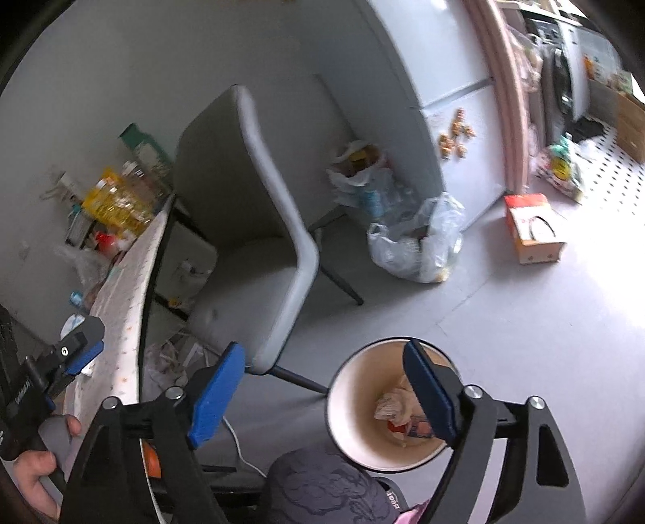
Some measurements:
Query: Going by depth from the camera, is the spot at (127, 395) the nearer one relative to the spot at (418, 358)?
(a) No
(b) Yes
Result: a
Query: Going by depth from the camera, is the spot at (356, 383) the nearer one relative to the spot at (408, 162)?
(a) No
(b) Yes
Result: b
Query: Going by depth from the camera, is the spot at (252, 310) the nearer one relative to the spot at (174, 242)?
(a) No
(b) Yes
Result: b
